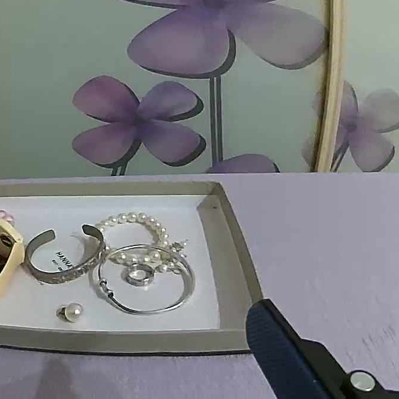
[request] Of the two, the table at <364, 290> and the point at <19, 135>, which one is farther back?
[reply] The point at <19, 135> is the farther one.
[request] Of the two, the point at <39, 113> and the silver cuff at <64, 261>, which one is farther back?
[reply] The point at <39, 113> is the farther one.
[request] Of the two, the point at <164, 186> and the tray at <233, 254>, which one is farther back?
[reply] The point at <164, 186> is the farther one.
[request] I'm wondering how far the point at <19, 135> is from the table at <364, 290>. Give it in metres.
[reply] They're about 0.696 m apart.
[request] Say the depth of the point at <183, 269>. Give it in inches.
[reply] That's 11.4 in.
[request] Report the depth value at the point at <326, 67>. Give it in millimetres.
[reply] Around 744 mm.
